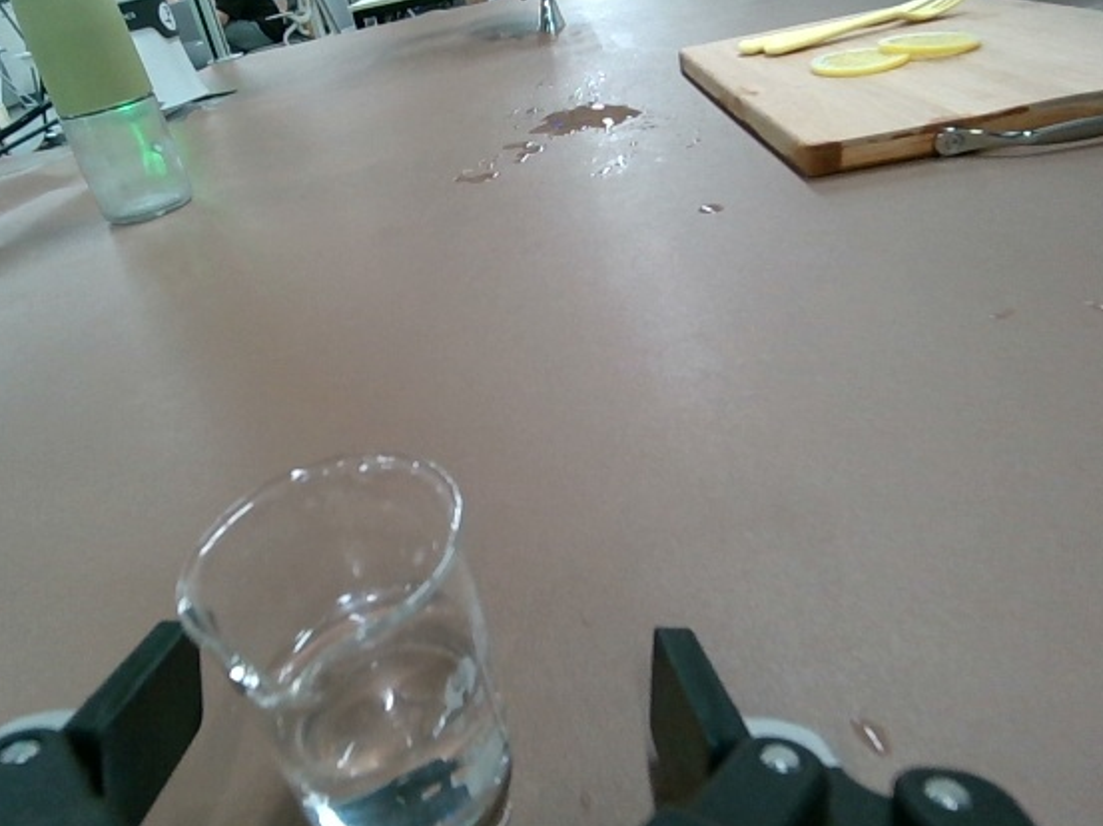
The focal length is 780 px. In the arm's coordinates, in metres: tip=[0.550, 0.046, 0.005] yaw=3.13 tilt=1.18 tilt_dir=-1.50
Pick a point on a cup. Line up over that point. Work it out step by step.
Cup: pixel (330, 595)
Spot straight below the gripper: (434, 645)
Error right in the image ≈ -0.026 m
Error up in the image ≈ 0.020 m
Image right, in the arm's axes = (cos(yaw), sin(yaw)) = (cos(3.13), sin(3.13)) = (-1.000, 0.012)
Image up, in the arm's axes = (-sin(yaw), cos(yaw)) = (-0.012, -1.000)
Move = error right × image right + error up × image up = -0.026 × (-1.000, 0.012) + 0.020 × (-0.012, -1.000) = (0.026, -0.020) m
New position = tip + move = (0.550, 0.046) + (0.026, -0.020) = (0.576, 0.026) m
Length of the move = √(0.026² + (-0.020)²) = 0.033 m
Lined up before moving (within 0.02 m)? 0.033 ≥ 0.02, so no
